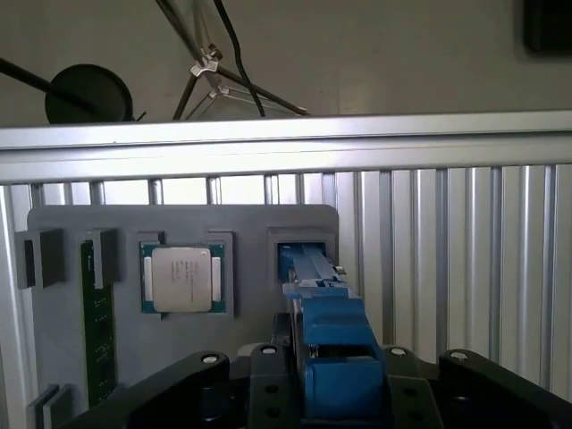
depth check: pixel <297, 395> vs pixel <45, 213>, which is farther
I'd go with pixel <45, 213>.
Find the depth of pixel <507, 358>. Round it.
Roughly 27 cm from the viewpoint.
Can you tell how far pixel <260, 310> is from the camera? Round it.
24 cm or so.
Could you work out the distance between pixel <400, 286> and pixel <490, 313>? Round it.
My estimate is 7 cm.
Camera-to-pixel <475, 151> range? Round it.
That's 26 cm.
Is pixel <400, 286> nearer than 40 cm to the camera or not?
Yes
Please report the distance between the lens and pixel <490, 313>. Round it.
Pixel <490, 313> sits about 27 cm away.
